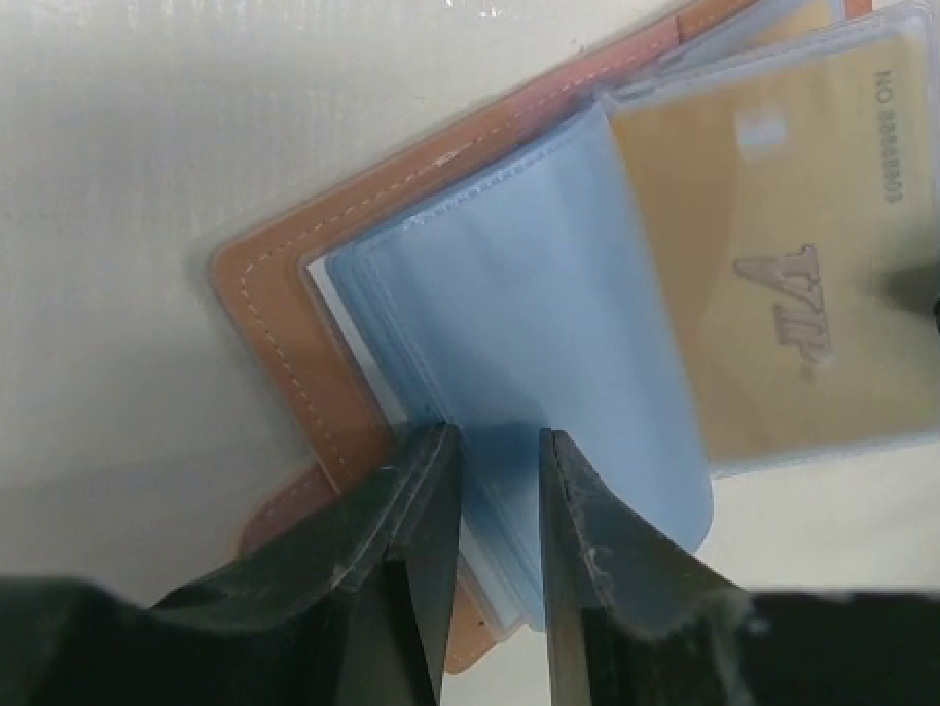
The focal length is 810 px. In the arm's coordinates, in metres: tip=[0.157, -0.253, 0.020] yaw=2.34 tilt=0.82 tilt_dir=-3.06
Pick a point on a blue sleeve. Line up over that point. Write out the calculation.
Blue sleeve: pixel (511, 301)
Where the gripper would land: (484, 431)
Offset right in the image ≈ 0.006 m
Offset up in the image ≈ 0.025 m
Image right, in the arm's axes = (cos(yaw), sin(yaw)) = (cos(2.34), sin(2.34)) = (-0.696, 0.718)
Image up, in the arm's axes = (-sin(yaw), cos(yaw)) = (-0.718, -0.696)
Move = offset right × image right + offset up × image up = 0.006 × (-0.696, 0.718) + 0.025 × (-0.718, -0.696) = (-0.022, -0.013) m
Target = tip + move = (0.157, -0.253) + (-0.022, -0.013) = (0.135, -0.266) m
Length of the move = √((-0.022)² + (-0.013)²) = 0.026 m
Already lined up (within 0.02 m)? 0.026 ≥ 0.02, so no
